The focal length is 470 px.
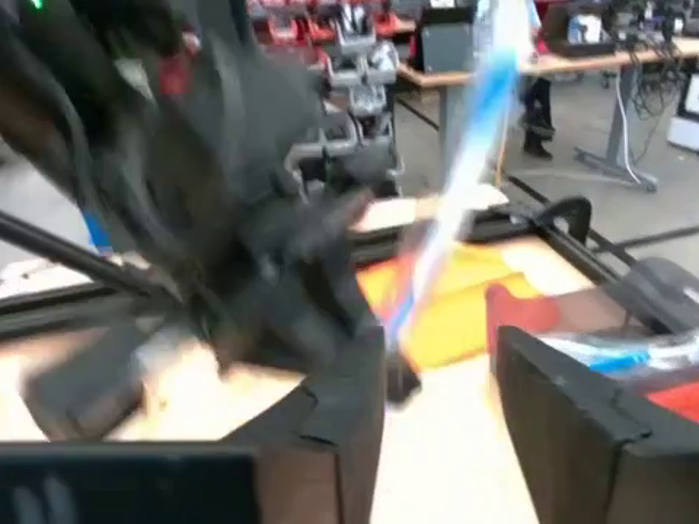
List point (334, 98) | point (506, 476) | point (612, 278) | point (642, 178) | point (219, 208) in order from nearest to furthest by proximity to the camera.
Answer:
point (219, 208)
point (506, 476)
point (612, 278)
point (334, 98)
point (642, 178)

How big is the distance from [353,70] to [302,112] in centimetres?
201.1

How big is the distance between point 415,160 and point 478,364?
9.371ft

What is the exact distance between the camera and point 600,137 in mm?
3426

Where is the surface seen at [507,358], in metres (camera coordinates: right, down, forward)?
(0.032, 0.020, 0.093)

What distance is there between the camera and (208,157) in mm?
165

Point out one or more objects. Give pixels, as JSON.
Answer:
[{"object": "held toothbrush", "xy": [457, 160]}]

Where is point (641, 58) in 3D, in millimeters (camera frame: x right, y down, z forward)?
(1471, -1025, 2232)

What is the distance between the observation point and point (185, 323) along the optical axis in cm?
19.0

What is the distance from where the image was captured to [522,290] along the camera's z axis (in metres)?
0.535

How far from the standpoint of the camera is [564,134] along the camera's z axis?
11.700 ft

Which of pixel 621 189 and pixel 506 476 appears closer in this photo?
pixel 506 476

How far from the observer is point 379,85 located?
2059 millimetres

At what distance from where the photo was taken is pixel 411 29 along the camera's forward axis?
205.7 centimetres

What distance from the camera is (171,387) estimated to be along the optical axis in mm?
471

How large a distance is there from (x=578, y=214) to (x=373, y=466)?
65.7 centimetres

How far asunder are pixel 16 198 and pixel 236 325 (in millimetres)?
3676

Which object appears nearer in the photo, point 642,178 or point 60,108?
point 60,108
